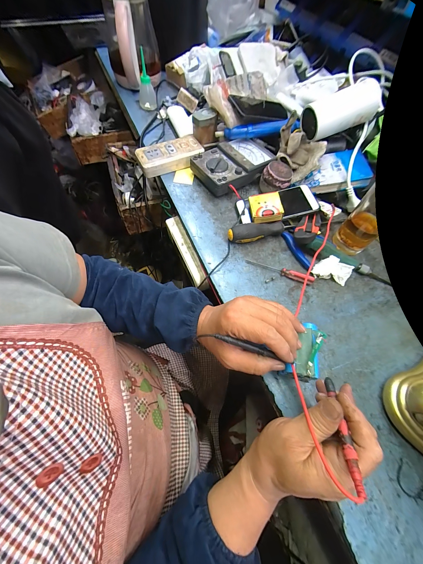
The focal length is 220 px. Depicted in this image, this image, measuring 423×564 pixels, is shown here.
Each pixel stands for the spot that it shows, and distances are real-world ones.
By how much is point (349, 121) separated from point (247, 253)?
13.95 inches

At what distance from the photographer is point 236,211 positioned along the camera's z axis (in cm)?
46.8

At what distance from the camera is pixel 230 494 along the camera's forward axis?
24.2cm

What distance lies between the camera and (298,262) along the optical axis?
41.5 centimetres

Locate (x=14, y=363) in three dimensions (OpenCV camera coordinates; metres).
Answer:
(-0.148, 0.061, 0.164)

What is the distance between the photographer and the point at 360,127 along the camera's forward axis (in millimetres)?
488

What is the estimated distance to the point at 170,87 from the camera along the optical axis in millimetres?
677

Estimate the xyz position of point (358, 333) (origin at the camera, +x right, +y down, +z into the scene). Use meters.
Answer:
(0.237, 0.083, 0.352)

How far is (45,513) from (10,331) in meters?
0.135

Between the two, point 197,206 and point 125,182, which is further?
point 125,182

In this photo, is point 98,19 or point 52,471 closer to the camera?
point 52,471

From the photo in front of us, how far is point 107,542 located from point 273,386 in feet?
0.743

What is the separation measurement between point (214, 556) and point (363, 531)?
0.532ft

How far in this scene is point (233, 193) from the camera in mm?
492

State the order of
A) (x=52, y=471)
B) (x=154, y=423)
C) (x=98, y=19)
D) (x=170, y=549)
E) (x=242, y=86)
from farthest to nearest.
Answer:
(x=98, y=19) > (x=242, y=86) > (x=154, y=423) > (x=170, y=549) > (x=52, y=471)

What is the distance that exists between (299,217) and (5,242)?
44.2 centimetres

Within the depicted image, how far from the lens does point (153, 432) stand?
298 millimetres

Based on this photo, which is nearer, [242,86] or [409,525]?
[409,525]

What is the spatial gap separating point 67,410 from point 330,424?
0.226 metres

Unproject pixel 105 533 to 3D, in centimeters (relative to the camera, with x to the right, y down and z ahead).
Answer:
(-9.2, 21.9, 19.0)

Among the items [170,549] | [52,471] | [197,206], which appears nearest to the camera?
[52,471]

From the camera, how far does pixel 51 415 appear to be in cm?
15.4

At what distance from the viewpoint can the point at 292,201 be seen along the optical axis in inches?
17.47
